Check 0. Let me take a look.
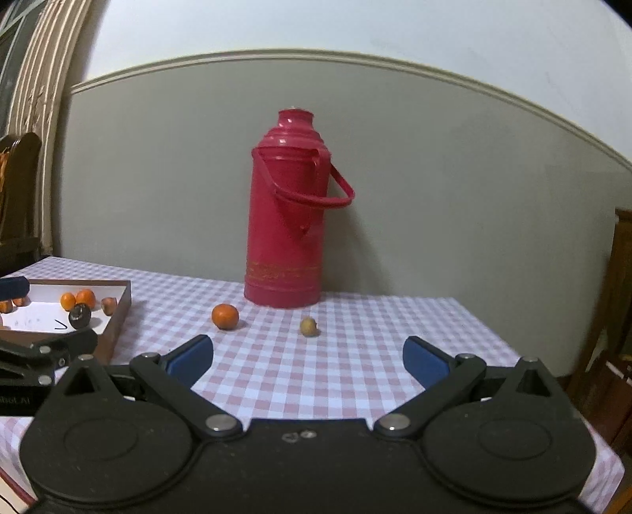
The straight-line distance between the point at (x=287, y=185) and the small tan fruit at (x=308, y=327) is 23.3 cm.
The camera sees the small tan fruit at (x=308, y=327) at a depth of 42.5 cm.
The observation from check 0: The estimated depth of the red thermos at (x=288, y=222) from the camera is 49.1 cm.
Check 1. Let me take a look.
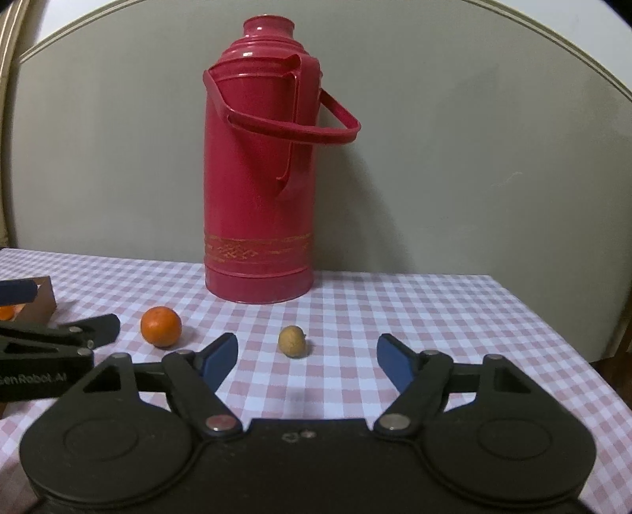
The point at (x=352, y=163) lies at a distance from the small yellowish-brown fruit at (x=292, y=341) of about 30.2 cm.
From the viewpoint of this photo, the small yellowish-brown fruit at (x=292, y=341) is 24.9 cm away.
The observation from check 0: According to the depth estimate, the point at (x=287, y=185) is 47.6 cm from the camera.
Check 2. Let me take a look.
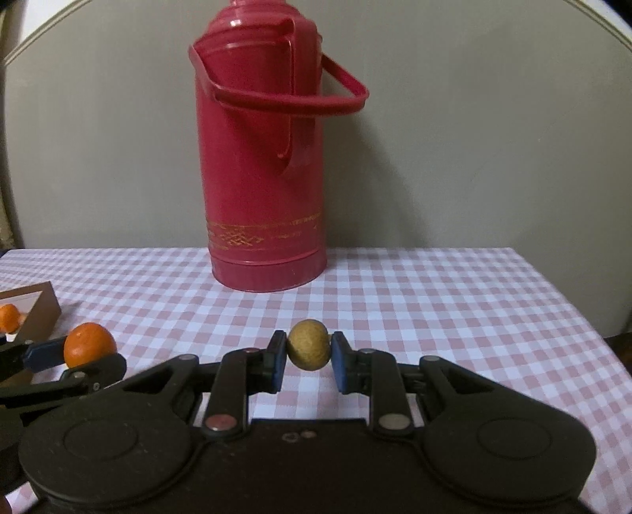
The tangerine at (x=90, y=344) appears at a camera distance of 14.2 cm.
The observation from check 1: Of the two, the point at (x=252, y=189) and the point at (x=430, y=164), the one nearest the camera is the point at (x=252, y=189).
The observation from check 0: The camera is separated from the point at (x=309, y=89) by 57.8 cm.
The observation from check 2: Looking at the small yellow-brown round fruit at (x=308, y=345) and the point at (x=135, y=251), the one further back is the point at (x=135, y=251).
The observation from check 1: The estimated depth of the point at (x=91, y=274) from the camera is 38.7 cm.
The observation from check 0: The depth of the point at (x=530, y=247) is 62.3 cm.
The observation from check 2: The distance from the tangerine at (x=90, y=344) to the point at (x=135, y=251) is 34.3 cm.
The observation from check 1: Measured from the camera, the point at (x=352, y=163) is 43.4 cm away.
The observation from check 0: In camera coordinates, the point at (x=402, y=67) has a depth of 55.3 cm.
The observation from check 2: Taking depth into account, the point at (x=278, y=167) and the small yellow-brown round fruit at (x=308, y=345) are 19.4 cm apart.
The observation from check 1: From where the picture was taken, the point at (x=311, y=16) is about 35.3 cm away.
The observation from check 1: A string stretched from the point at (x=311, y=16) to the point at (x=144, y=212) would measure 45.2 cm.
